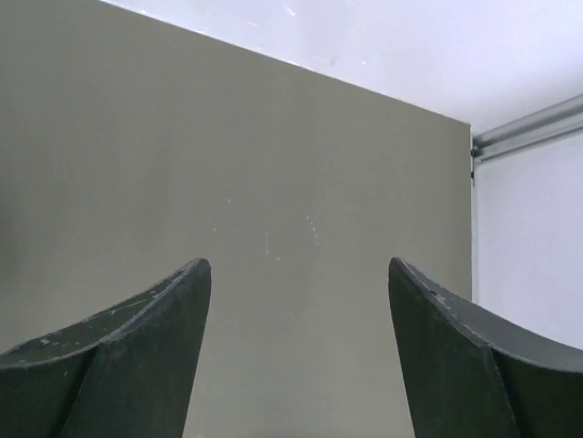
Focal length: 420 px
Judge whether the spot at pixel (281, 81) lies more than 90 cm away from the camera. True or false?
false

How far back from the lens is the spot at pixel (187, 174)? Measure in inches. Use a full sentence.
The estimated depth of the spot at pixel (187, 174) from the camera is 13.9 in.

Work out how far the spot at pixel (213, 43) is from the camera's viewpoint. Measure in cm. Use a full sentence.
The spot at pixel (213, 43) is at a depth of 38.1 cm.

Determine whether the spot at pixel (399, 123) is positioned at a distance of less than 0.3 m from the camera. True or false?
false

